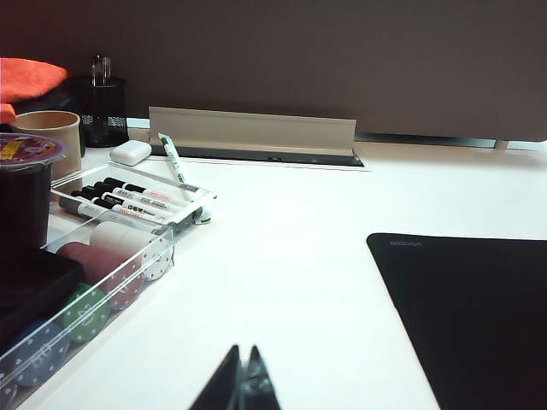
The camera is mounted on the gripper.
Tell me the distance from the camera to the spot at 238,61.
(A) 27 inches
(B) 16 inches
A
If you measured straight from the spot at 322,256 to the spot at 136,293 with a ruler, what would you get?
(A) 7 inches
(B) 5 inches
A
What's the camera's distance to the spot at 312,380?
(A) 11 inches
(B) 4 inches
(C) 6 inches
A
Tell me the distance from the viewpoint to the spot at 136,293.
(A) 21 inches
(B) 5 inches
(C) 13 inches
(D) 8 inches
C
